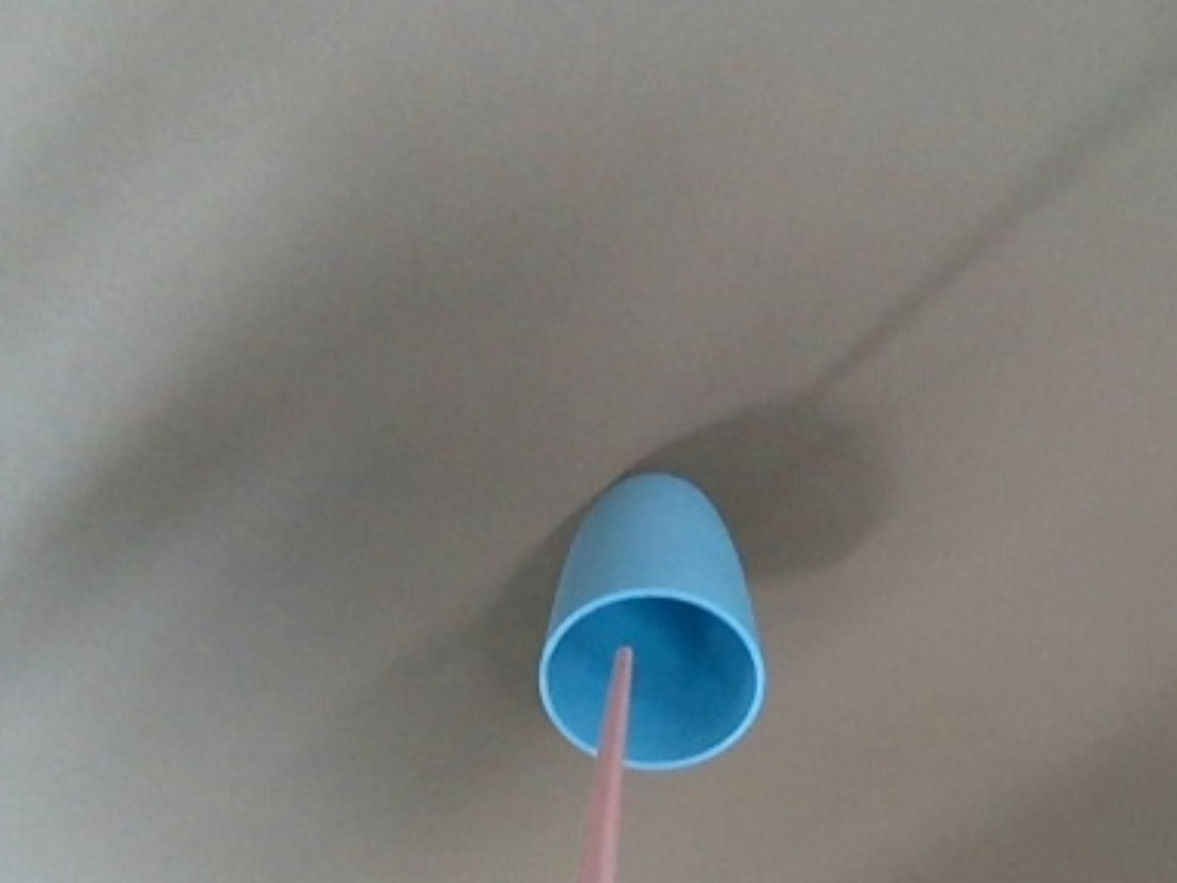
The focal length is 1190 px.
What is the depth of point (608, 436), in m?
0.466
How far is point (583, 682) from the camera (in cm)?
43.6
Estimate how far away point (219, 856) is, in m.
0.597
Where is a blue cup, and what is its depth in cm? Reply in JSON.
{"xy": [651, 581], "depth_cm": 37.9}
